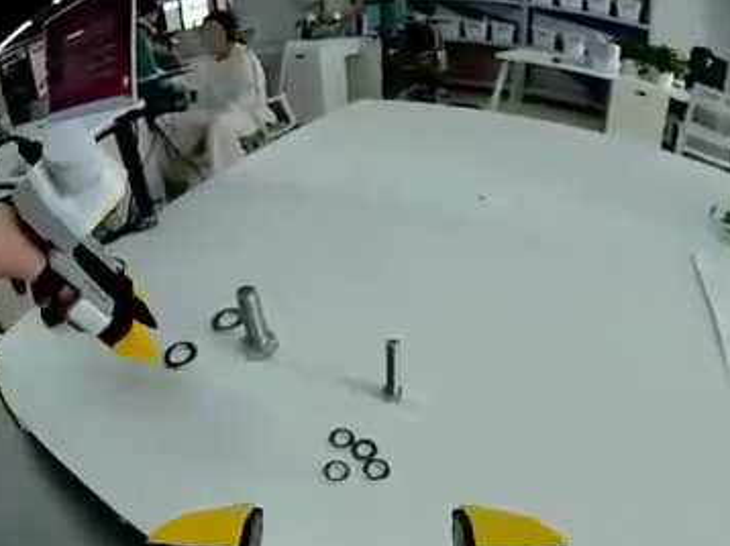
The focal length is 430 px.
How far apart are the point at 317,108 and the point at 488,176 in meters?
3.221

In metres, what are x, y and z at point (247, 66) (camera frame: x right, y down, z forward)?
(-0.655, -1.223, 2.242)

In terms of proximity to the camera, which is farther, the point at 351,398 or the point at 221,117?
the point at 221,117

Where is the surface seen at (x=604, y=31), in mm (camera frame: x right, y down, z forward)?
(2789, -2896, 3879)

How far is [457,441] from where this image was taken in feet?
0.986

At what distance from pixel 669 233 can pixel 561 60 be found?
8.958 feet

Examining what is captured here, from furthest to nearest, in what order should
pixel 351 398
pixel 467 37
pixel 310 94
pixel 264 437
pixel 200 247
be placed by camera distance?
1. pixel 467 37
2. pixel 310 94
3. pixel 200 247
4. pixel 351 398
5. pixel 264 437

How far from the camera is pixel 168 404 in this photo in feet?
1.112

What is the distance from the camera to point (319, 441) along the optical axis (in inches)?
12.07

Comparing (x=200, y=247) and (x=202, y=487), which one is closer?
(x=202, y=487)

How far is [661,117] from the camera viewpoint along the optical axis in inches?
87.17

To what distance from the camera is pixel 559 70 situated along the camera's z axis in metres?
4.303

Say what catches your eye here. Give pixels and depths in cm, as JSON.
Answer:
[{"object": "stud", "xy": [257, 324], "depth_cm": 36.9}]

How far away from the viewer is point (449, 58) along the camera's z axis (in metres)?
4.963

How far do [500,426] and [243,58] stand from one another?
2479 millimetres

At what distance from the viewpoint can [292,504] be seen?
0.860 ft

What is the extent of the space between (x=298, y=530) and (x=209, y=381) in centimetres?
16.7

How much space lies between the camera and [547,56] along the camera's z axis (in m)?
2.808
